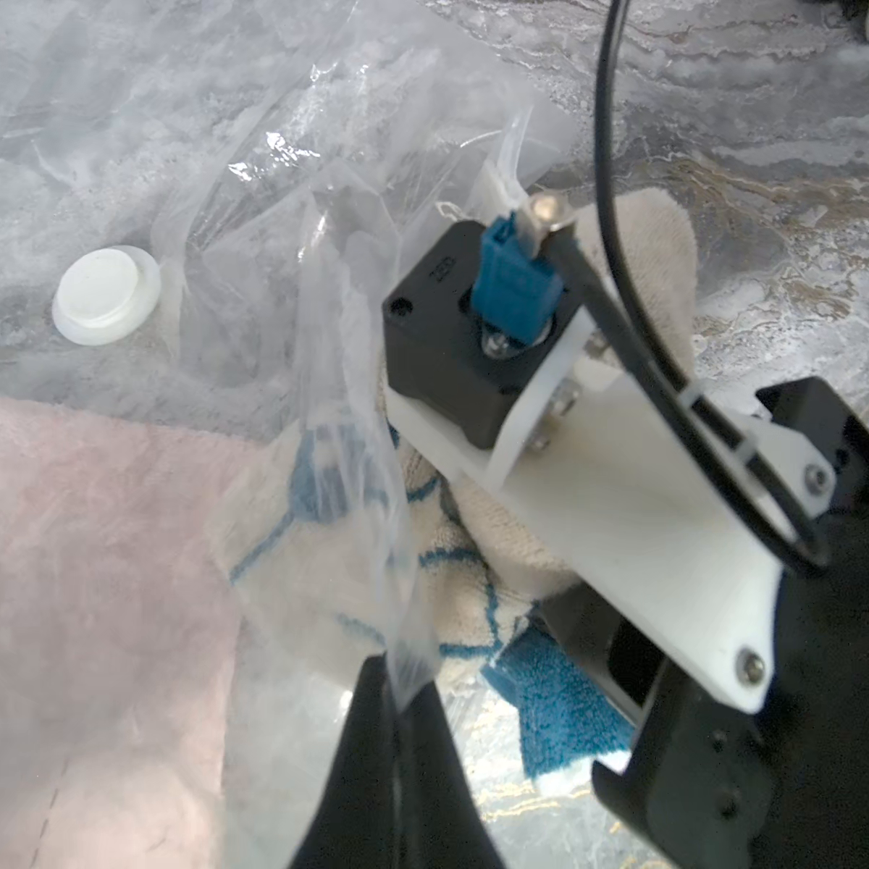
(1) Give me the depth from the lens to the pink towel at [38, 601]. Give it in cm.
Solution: 23 cm
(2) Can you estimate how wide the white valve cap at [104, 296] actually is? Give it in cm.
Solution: 6 cm
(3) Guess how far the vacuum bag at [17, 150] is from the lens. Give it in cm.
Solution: 27 cm
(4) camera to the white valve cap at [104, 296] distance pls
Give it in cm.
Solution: 25 cm
